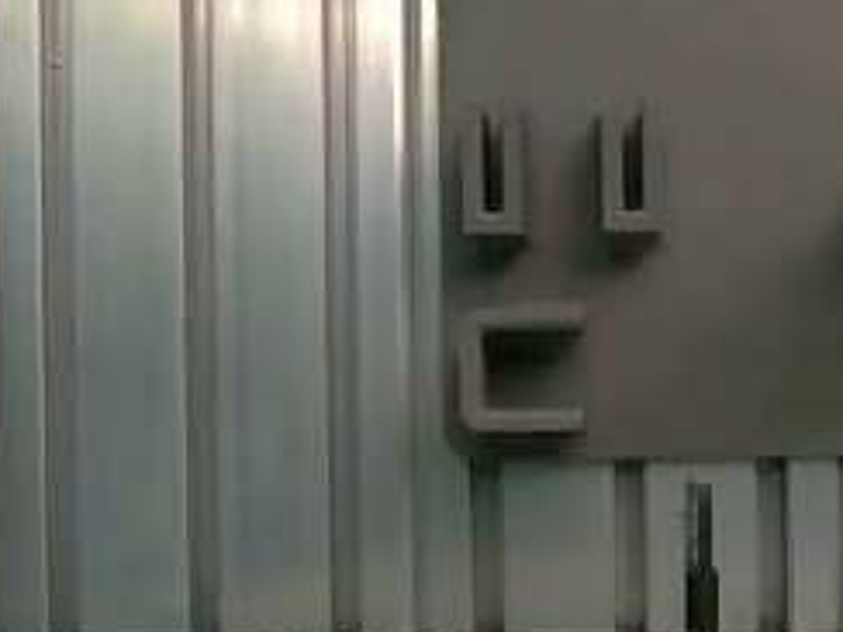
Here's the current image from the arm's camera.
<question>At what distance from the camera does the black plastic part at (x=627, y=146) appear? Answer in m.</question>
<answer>It's roughly 0.363 m from the lens.</answer>
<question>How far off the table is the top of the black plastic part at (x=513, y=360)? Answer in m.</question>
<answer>It reaches 0.044 m.</answer>
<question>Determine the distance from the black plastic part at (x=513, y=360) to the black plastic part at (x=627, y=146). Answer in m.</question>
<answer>About 0.064 m.</answer>
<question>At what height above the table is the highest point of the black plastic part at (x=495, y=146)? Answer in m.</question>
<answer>It reaches 0.028 m.</answer>
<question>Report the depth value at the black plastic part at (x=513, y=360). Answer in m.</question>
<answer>0.356 m or so.</answer>
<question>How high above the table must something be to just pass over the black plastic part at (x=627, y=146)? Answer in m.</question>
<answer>Its top is 0.029 m up.</answer>
